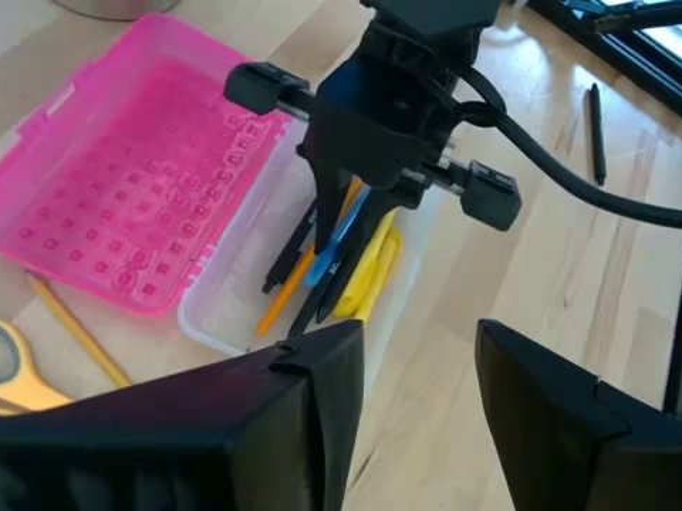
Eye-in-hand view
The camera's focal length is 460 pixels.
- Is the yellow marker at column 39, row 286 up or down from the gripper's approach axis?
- down
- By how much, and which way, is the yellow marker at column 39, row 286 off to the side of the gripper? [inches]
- 8 inches left
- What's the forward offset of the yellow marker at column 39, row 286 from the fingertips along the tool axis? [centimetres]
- approximately 17 centimetres
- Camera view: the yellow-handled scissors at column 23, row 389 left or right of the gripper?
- left
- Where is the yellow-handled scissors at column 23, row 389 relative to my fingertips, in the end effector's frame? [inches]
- 8 inches left, 4 inches down, 5 inches forward
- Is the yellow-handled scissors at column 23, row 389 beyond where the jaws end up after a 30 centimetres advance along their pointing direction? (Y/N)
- N
